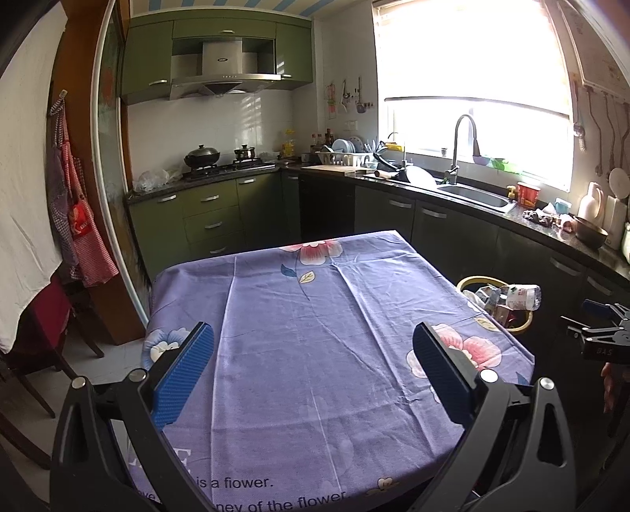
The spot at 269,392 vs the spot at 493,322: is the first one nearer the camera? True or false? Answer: true
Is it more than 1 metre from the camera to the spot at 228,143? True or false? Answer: true
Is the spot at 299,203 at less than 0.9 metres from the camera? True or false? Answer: false
